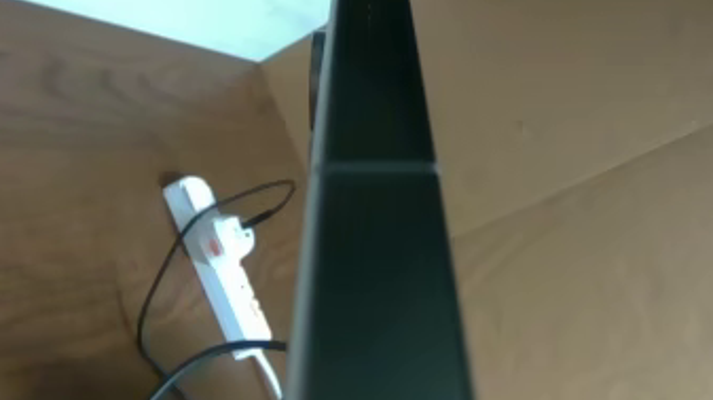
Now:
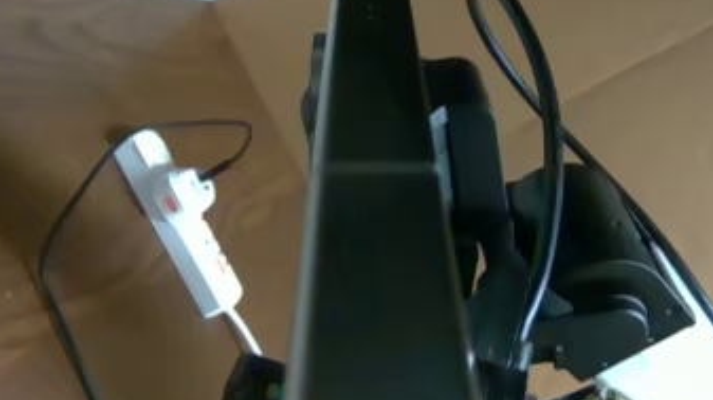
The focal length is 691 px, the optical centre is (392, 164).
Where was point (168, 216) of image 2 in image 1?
[209, 259]
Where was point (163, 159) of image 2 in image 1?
[209, 204]
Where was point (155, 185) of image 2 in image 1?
[200, 228]
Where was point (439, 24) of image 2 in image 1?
[472, 98]
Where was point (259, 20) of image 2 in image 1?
[302, 83]
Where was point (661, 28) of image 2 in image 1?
[683, 115]
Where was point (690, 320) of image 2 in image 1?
moved
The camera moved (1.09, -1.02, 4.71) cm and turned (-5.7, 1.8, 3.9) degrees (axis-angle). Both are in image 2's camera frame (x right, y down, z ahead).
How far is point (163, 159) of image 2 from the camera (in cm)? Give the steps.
In image 1: (209, 204)
Lens distortion: small
With the camera's turn undone = (209, 204) rotated by (5.7, -1.8, -3.9) degrees = (187, 148)
Disparity in x = 187 - 163 = 24 px
Pixels from centre = 187 - 392 = -205 px
Depth = (focal length · move right - pixels from centre · move ahead) / disparity = (691 · 1.09 - (-205) · 4.71) / 24 = (753.19 - (-965.55)) / 24 = 1718.74 / 24 = 71.6 cm
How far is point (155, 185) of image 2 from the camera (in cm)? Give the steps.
In image 1: (200, 228)
Lens distortion: small
With the camera's turn undone = (200, 228) rotated by (5.7, -1.8, -3.9) degrees = (180, 173)
Disparity in x = 180 - 155 = 25 px
Pixels from centre = 180 - 392 = -212 px
Depth = (focal length · move right - pixels from centre · move ahead) / disparity = (691 · 1.09 - (-212) · 4.71) / 25 = (753.19 - (-998.52)) / 25 = 1751.71 / 25 = 70.1 cm
